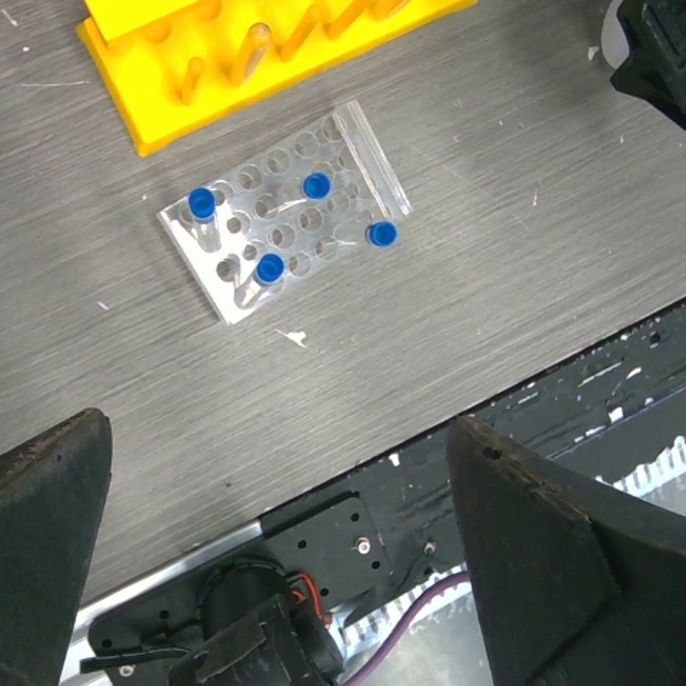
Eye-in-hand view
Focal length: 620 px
Depth-wise, along the approach, the small blue-capped tube at [267, 270] lies in front of the fingers by 5.8 inches.
The side of the gripper that the blue cap at [315, 186] is on is the right.
With respect to the gripper tips, the lateral displacement of the yellow tube rack at [200, 43] is 1.8 inches left.
Compared with the fingertips, the small blue-capped tube at [267, 270] sits off to the side by 0.3 inches left.
The approach depth from the fingertips to the yellow tube rack at [200, 43] is about 10.8 inches.
